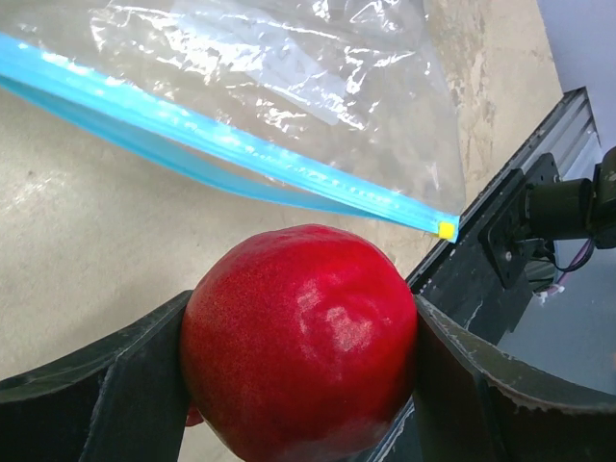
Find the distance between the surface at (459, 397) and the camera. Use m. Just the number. 0.087
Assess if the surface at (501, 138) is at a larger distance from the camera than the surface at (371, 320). yes
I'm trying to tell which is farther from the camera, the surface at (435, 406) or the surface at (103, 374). surface at (435, 406)
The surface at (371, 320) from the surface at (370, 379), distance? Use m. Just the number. 0.014
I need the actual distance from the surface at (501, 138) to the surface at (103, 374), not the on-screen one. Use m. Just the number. 0.467
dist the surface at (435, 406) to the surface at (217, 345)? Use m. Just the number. 0.058
